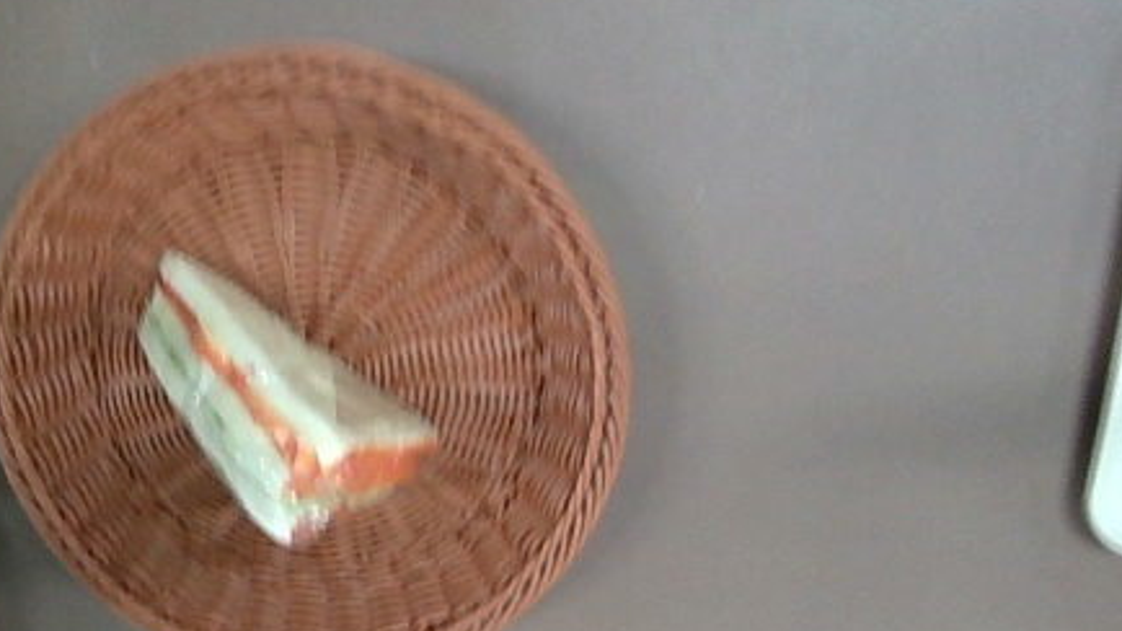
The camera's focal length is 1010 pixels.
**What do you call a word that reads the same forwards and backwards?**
It is called a palindrome.

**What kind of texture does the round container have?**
A woven wicker texture

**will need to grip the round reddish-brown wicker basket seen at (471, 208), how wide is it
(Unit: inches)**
11.4 in

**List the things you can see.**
A sandwich, a wicker basket, a grey surface, part of a white object

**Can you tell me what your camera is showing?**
A wrapped triangular sandwich lies in a round reddish-brown woven basket on a grey surface, with the edge of something white at the far right.

